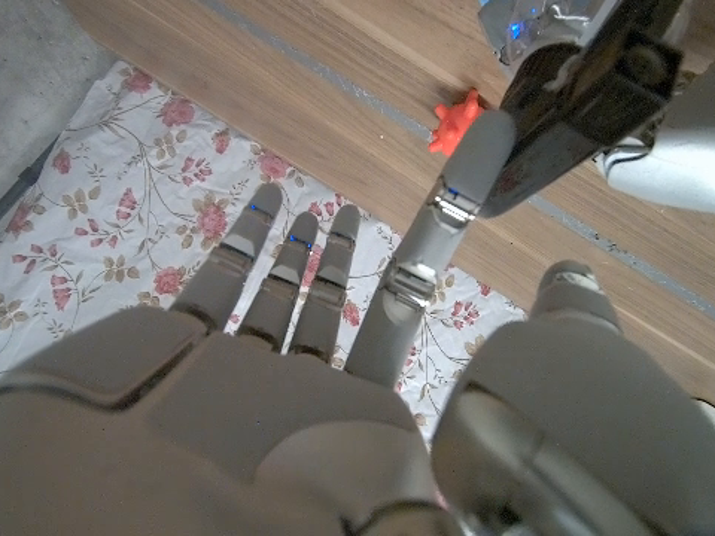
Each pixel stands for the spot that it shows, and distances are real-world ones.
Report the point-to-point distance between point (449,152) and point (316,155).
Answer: Approx. 289mm
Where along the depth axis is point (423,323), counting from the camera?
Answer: Approx. 649mm
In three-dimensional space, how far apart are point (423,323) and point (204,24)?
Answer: Approx. 556mm
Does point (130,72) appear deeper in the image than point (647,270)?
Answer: Yep
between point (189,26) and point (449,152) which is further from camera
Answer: Point (189,26)
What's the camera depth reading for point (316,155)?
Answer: Approx. 568mm
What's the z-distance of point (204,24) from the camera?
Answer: Approx. 429mm
